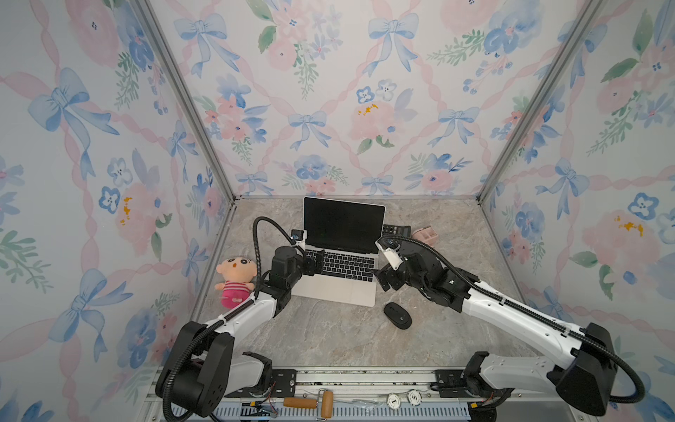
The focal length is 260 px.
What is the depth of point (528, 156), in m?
0.965
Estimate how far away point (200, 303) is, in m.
0.929
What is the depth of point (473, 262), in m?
1.011
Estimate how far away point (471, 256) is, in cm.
102.9
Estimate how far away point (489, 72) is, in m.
0.851
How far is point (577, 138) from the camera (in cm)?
77.6
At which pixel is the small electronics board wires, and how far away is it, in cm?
(260, 407), 72.8 cm
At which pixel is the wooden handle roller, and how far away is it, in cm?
(325, 399), 71.5 cm
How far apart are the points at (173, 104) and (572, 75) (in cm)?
123.9
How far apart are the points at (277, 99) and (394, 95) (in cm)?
40.7
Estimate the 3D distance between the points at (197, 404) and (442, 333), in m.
0.705
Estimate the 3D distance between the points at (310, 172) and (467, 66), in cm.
68.5
